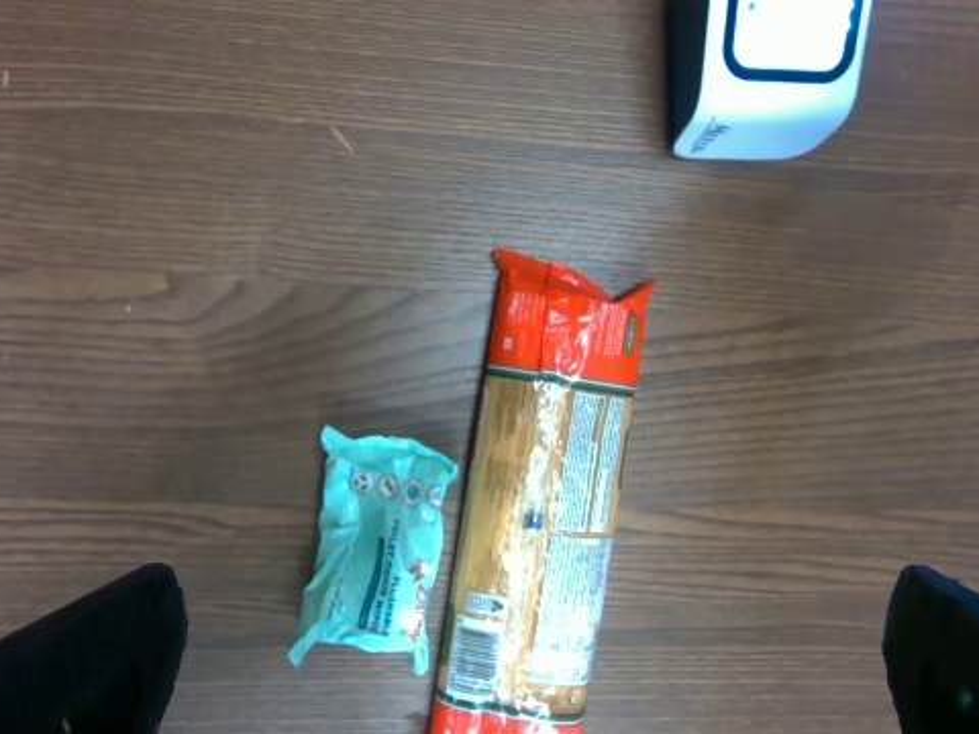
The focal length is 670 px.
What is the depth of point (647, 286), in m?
0.378
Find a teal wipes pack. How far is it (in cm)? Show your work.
Pixel: (388, 478)
Opposite edges: (360, 646), (392, 438)
Span in pixels = √((392 − 360)² + (646 − 438)²) = 210 px
True span ≈ 10.8 cm
Distance = focal length × true span ÷ span in pixels = 670 × 10.8 ÷ 210 = 34.5 cm
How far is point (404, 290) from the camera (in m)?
0.376
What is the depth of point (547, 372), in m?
0.351
